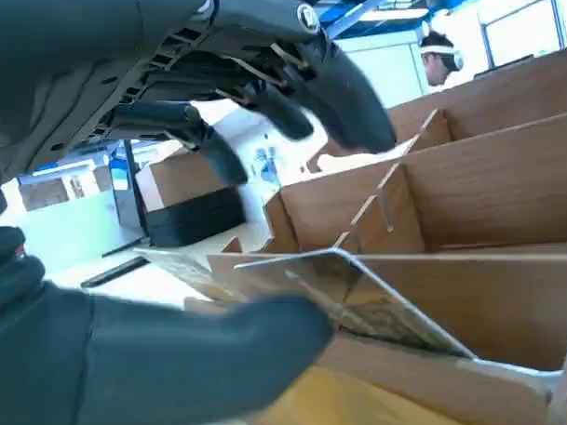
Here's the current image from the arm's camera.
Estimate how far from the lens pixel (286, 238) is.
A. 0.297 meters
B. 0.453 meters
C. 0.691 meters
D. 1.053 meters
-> A. 0.297 meters
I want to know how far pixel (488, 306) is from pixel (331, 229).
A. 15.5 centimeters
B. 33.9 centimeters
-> A. 15.5 centimeters
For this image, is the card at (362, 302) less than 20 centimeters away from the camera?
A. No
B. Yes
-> B. Yes
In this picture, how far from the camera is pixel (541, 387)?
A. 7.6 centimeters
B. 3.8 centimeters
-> A. 7.6 centimeters
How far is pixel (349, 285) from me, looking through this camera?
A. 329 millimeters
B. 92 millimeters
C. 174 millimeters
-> B. 92 millimeters
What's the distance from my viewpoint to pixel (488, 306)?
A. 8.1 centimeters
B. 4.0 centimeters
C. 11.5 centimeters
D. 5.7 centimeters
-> C. 11.5 centimeters
